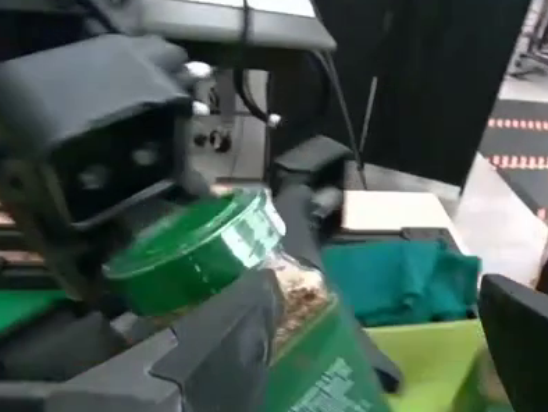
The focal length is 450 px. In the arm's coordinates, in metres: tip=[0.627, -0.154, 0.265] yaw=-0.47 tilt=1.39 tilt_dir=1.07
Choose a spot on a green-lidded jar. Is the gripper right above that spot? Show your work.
Green-lidded jar: pixel (214, 245)
Going straight down, the gripper lands at: (362, 372)
Gap right in the image: about -0.043 m
Gap up in the image: about 0.011 m
Image right, in the arm's axes = (cos(yaw), sin(yaw)) = (cos(-0.47), sin(-0.47)) = (0.892, -0.453)
Image up, in the arm's axes = (-sin(yaw), cos(yaw)) = (0.453, 0.892)
Move = gap right * image right + gap up * image up = -0.043 * (0.892, -0.453) + 0.011 * (0.453, 0.892) = (-0.033, 0.029) m
Goal = tip + move = (0.627, -0.154) + (-0.033, 0.029) = (0.594, -0.125) m
Distance to move = sqrt((-0.033)^2 + 0.029^2) = 0.044 m
Lined up (within 0.02 m)? 0.044 >= 0.02, so no
